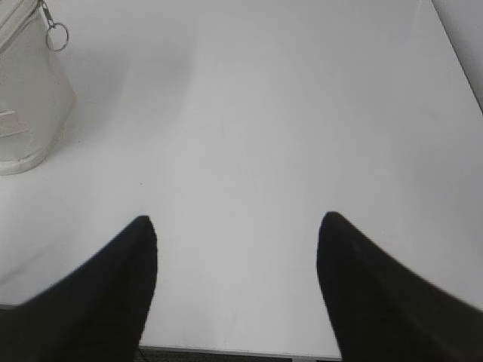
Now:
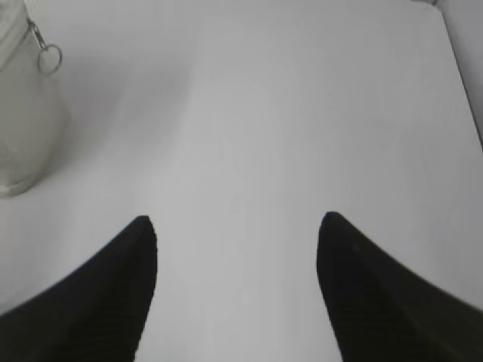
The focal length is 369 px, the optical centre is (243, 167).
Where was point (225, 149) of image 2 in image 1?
[225, 121]
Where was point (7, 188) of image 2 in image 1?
[18, 162]
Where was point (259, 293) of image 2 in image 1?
[266, 247]
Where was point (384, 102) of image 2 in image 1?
[376, 73]
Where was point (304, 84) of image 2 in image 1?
[298, 61]
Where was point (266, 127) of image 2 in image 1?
[264, 101]
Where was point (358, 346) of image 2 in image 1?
on the gripper
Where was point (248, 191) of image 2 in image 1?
[250, 157]
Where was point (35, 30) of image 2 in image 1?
[44, 7]
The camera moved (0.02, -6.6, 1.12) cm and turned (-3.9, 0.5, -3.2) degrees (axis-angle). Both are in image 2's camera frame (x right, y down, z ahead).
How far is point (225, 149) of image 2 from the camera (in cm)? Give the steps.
Same point in image 1: (225, 121)
Lens distortion: small
With the camera's turn undone = (225, 121) rotated by (3.9, -0.5, 3.2) degrees = (225, 94)
Parallax in y = 94 - 149 = -55 px
Pixels from centre = 94 - 167 = -73 px
Depth = (focal length × move down - pixels from centre × move ahead) / parallax = (369 × (-6.6) - (-73) × 1.12) / (-55) = (-2435.4 - (-81.76)) / (-55) = -2353.64 / (-55) = 42.8 cm
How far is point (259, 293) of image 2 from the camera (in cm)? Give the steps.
Same point in image 1: (266, 247)
Lens distortion: small
With the camera's turn undone = (266, 247) rotated by (3.9, -0.5, 3.2) degrees = (259, 222)
Parallax in y = 222 - 293 = -71 px
Pixels from centre = 222 - 167 = 55 px
Depth = (focal length × move down - pixels from centre × move ahead) / parallax = (369 × (-6.6) - 55 × 1.12) / (-71) = (-2435.4 - 61.6) / (-71) = -2497 / (-71) = 35.2 cm
